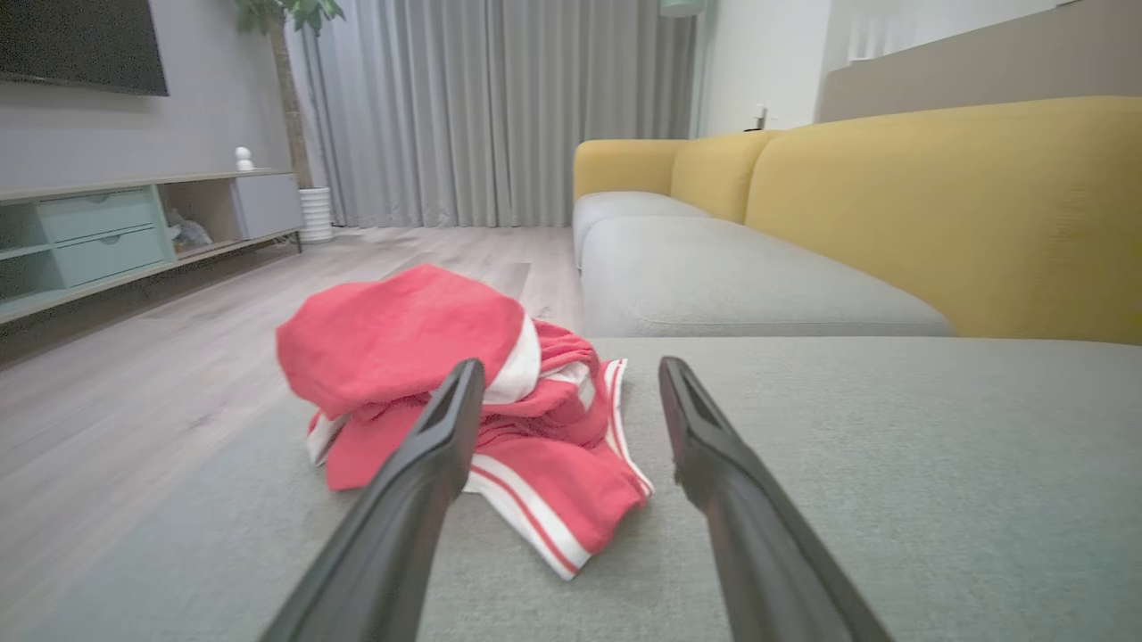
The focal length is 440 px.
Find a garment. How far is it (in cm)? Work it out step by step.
Pixel: (375, 340)
Edge pixels: (277, 336), (645, 477)
Size in the image = √((645 - 277)² + (477 - 336)²) = 394 px
True size ≈ 22.8 cm
Depth = focal length · true size / size in the image = 440 · 22.8 / 394 = 25.5 cm
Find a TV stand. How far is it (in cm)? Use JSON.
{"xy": [244, 210], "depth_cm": 218.7}
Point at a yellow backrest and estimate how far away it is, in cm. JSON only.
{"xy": [973, 201], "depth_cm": 69.2}
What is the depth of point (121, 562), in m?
0.23
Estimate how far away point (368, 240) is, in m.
3.13
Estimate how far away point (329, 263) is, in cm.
247.8
